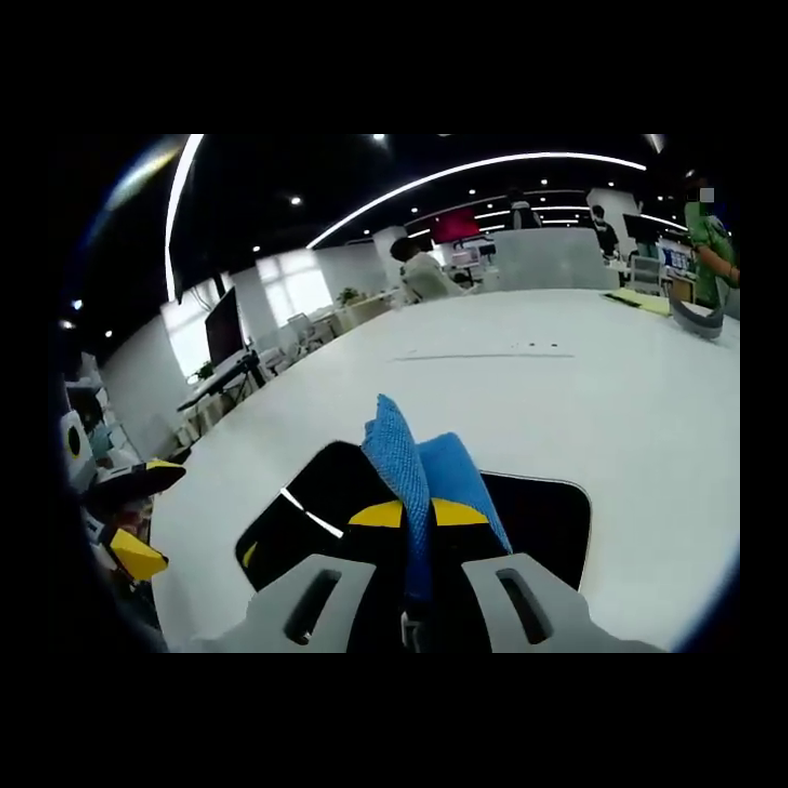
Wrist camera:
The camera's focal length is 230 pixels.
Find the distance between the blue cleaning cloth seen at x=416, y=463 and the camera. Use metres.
0.11 meters
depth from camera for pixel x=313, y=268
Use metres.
4.22 meters
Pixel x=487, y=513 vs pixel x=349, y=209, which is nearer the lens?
pixel x=487, y=513
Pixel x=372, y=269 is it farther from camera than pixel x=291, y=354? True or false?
true
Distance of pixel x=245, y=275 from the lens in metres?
3.13 meters
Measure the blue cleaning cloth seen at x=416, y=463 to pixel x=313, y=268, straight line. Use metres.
5.50 meters
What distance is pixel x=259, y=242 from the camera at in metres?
2.86 meters
